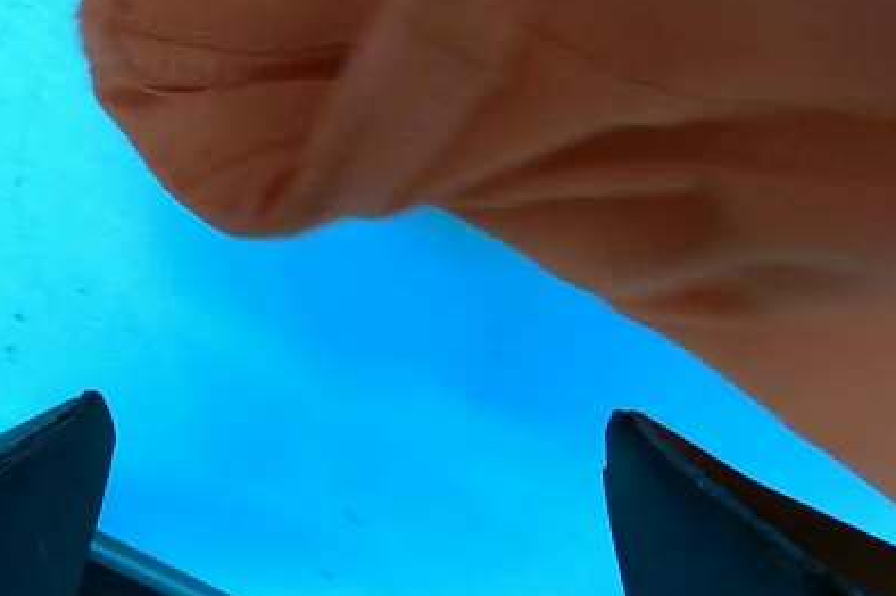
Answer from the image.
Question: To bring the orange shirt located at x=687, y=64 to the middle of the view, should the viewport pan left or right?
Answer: right

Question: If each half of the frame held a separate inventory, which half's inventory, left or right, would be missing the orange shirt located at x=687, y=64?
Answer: left

